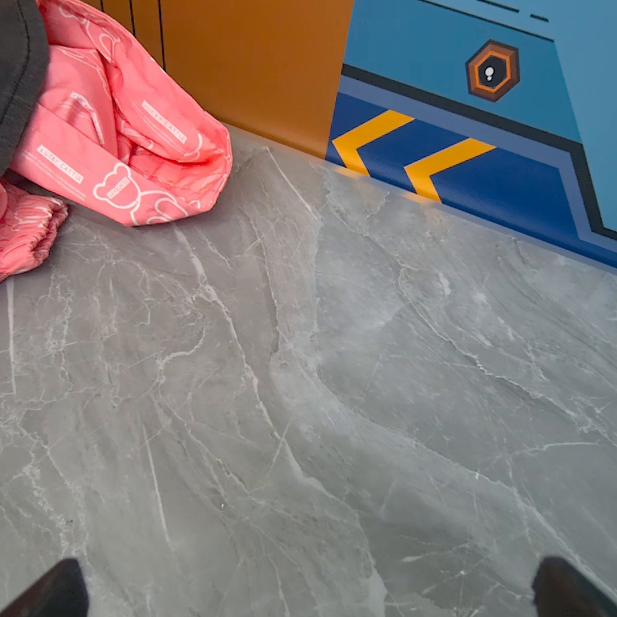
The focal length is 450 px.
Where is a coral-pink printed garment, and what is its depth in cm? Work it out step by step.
Location: (121, 143)
Endpoints: (76, 202), (147, 51)
Size in the image = sqrt((147 - 76)**2 + (202 - 51)**2) = 167 px
Real size ~ 12.8 cm
Distance = focal length * real size / size in the image = 450 * 12.8 / 167 = 34.5 cm
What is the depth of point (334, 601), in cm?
22.7
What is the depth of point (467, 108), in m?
0.429
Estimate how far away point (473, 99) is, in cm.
42.2
